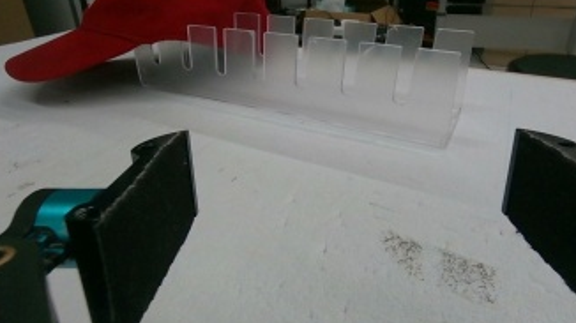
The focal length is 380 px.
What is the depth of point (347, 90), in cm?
27.3
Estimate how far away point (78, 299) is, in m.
0.160
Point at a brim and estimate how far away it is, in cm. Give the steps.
Pixel: (82, 50)
Opposite edges: (12, 77), (113, 37)
Apparent size = √((113 − 12)² + (77 − 37)²) = 109 px
True size ≈ 9.2 cm
Depth = focal length × true size ÷ apparent size = 380 × 9.2 ÷ 109 = 32.1 cm
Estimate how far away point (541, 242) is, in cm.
8.9
